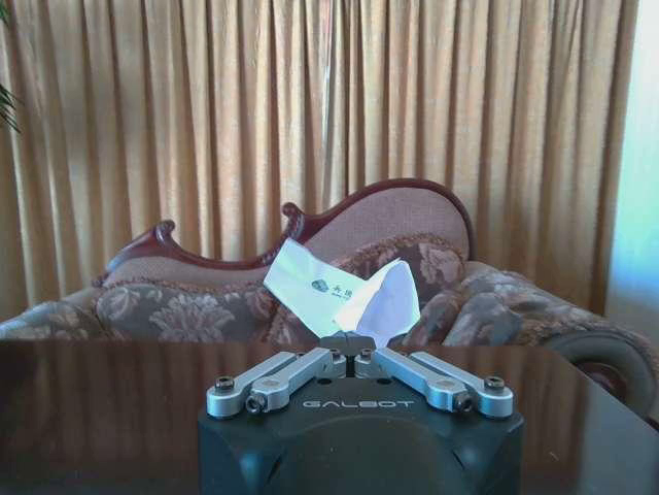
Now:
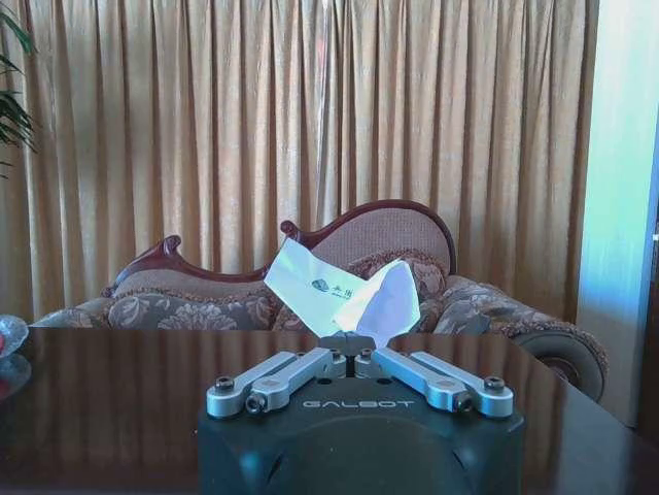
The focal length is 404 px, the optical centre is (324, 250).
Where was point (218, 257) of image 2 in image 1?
[219, 242]
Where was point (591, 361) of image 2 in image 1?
[642, 366]
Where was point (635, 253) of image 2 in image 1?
out of view
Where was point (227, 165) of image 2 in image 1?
[225, 143]
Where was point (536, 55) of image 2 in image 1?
[566, 14]
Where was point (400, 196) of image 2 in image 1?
[412, 174]
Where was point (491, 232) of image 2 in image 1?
[512, 212]
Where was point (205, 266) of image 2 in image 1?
[205, 253]
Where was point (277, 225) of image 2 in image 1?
[280, 207]
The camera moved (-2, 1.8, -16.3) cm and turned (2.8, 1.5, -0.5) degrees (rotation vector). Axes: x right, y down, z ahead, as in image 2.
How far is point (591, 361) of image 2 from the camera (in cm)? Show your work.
Same point in image 1: (642, 366)
Lens distortion: small
Without the rotation = (642, 366) rotated by (-2.8, -1.5, 0.5) degrees = (629, 388)
Disparity in x = 629 - 591 = 38 px
Pixels from centre = 629 - 324 = 305 px
Depth = (focal length × move right - pixels from centre × move ahead) / disparity = (404 × (-2) - 305 × (-16.3)) / 38 = (-808 - (-4971.5)) / 38 = 4163.5 / 38 = 109.6 cm
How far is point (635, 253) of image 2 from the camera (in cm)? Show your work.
Same point in image 1: out of view, so can't triangulate
Estimated depth ≈ 172.7 cm
